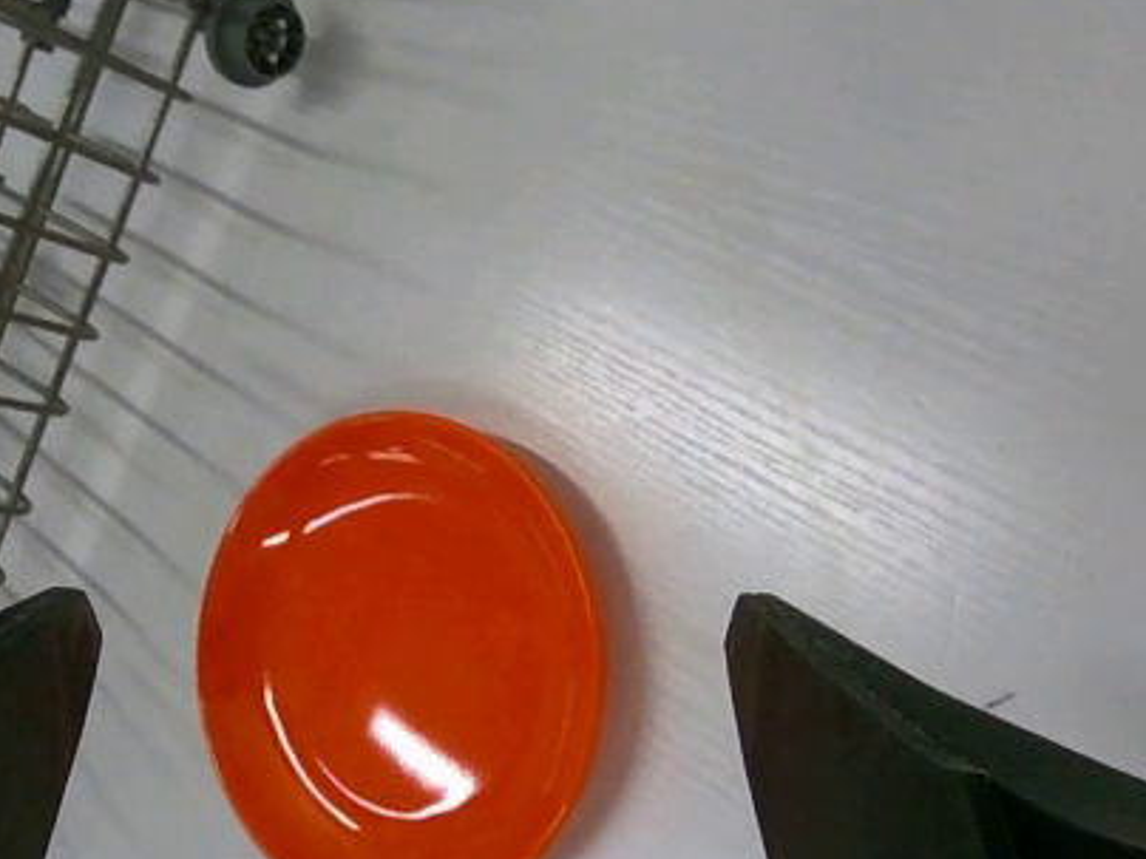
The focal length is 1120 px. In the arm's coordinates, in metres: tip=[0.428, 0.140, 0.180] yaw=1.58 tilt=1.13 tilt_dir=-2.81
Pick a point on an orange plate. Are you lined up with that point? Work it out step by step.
Orange plate: pixel (404, 650)
Where the gripper would land if it went straight down: (786, 638)
Gap right in the picture ≈ -0.116 m
Gap up in the picture ≈ -0.003 m
Picture right, in the arm's axes = (cos(yaw), sin(yaw)) = (cos(1.58), sin(1.58)) = (-0.009, 1.000)
Picture up, in the arm's axes = (-sin(yaw), cos(yaw)) = (-1.000, -0.009)
Move = gap right × picture right + gap up × picture up = -0.116 × (-0.009, 1.000) + (-0.003) × (-1.000, -0.009) = (0.004, -0.116) m
Goal = tip + move = (0.428, 0.140) + (0.004, -0.116) = (0.432, 0.024) m
Distance to move = √(0.004² + (-0.116)²) = 0.116 m
Lined up (within 0.02 m)? 0.116 ≥ 0.02, so no
